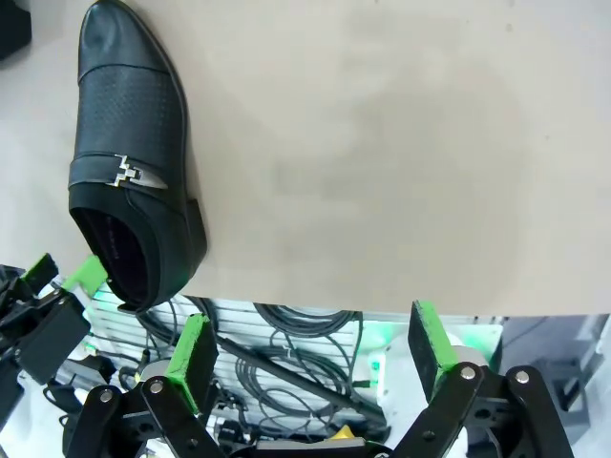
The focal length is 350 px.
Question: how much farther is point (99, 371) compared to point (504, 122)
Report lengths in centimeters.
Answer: I'd say 52.9 centimeters.

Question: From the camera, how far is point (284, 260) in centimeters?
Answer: Somewhere near 32.4 centimeters.

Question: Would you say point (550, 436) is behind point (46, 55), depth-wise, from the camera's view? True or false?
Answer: false

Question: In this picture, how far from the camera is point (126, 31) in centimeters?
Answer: The depth is 21.0 centimeters.

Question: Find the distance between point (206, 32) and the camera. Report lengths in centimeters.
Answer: It's 23.1 centimeters away.

